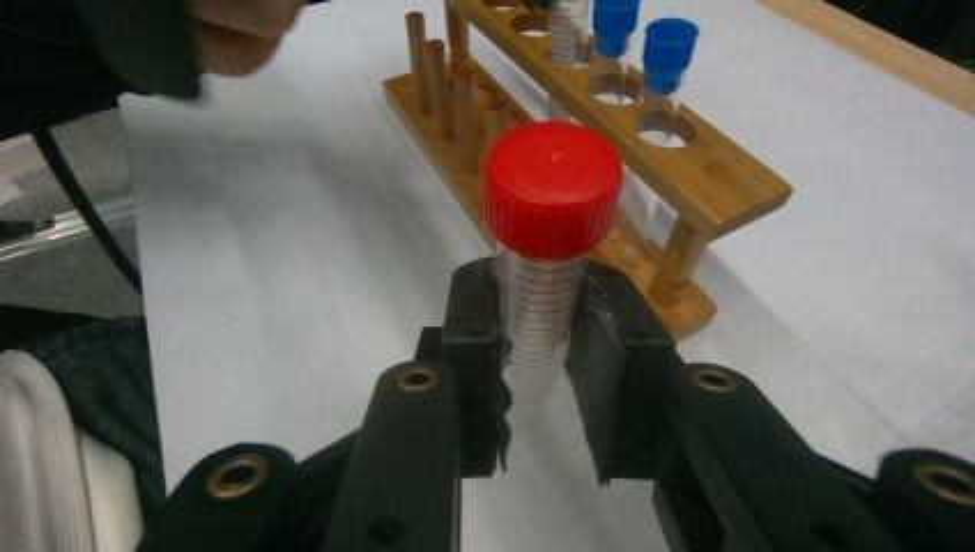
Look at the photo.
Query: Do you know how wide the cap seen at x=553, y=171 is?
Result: 17 mm
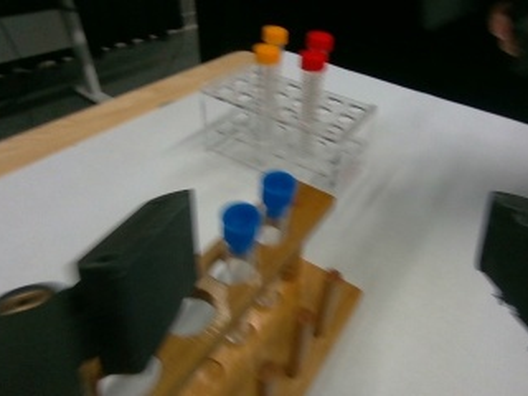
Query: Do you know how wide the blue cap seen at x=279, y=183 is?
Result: 14 mm
